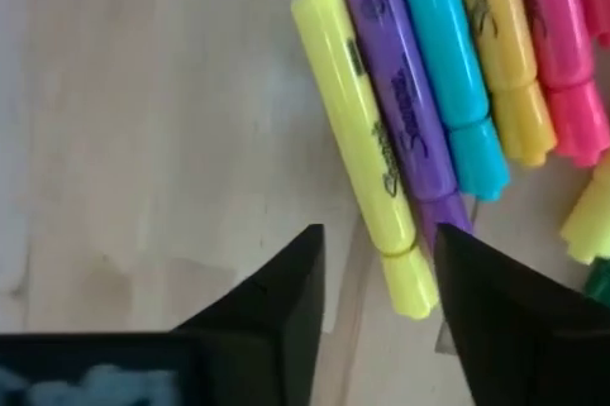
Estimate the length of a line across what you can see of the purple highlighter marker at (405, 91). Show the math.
Physical size: about 1.7 cm
Opposite edges: (379, 100), (429, 84)
Size in pixels = sqrt((429 - 379)^2 + (100 - 84)^2) = 52 px
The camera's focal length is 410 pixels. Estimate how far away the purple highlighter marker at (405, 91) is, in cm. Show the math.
Depth = focal length * physical size / size in pixels = 410 * 1.7 / 52 = 13.4 cm
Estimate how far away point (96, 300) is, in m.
0.172
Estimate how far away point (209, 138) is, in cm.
15.5
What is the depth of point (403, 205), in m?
0.145
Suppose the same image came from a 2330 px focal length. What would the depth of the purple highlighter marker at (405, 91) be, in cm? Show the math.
Depth = focal length * physical size / size in pixels = 2330 * 1.7 / 52 = 76.2 cm
